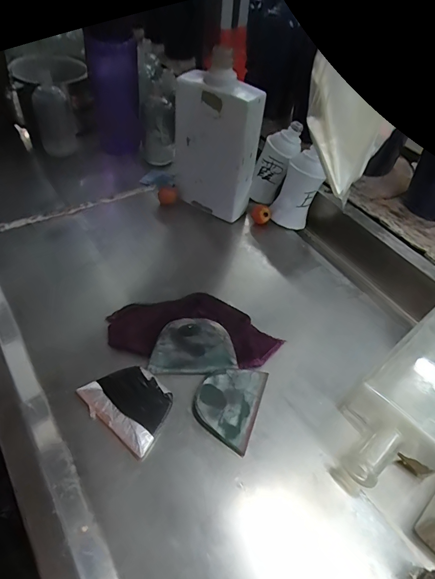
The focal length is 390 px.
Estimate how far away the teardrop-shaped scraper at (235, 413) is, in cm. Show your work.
Endpoints: (264, 371), (239, 455)
True size ≈ 8.2 cm
Size in the image = √((264 − 239)² + (455 − 371)²) = 88 px
Distance = focal length × true size / size in the image = 390 × 8.2 / 88 = 36.3 cm
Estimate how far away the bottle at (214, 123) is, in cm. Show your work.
Endpoints: (227, 48), (202, 209)
True size ≈ 21.8 cm
Size in the image = √((227 − 202)² + (209 − 48)²) = 163 px
Distance = focal length × true size / size in the image = 390 × 21.8 / 163 = 52.2 cm
